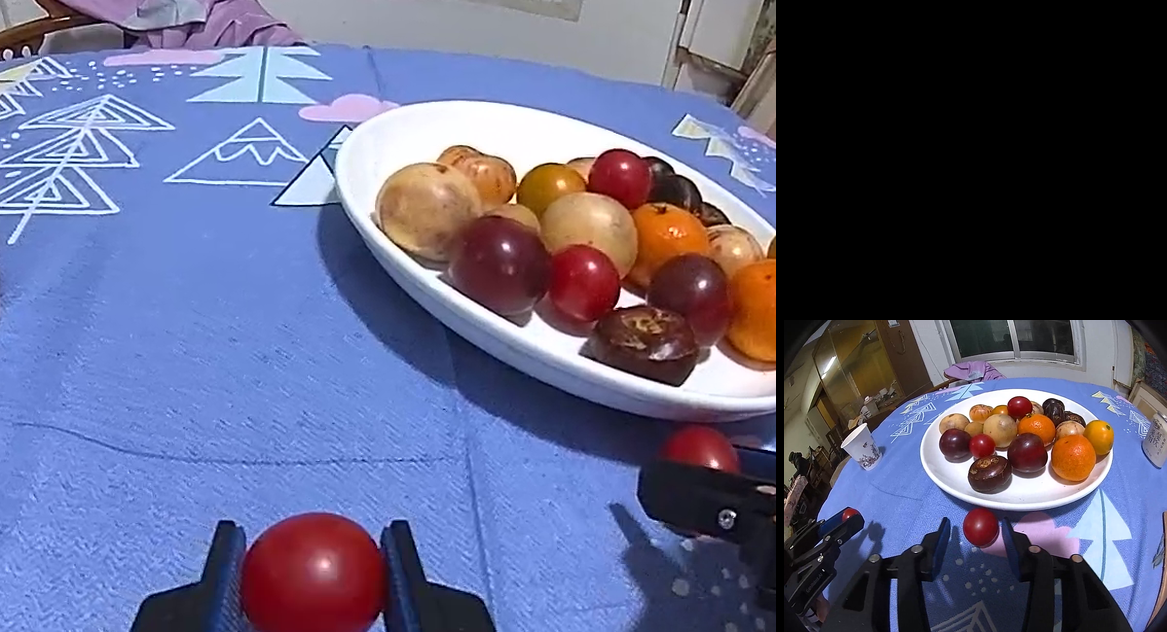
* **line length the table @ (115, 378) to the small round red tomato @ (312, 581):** 12.9 centimetres
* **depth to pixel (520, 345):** 19.4 centimetres
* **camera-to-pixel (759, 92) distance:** 132.4 centimetres
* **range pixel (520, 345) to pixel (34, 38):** 102.7 centimetres
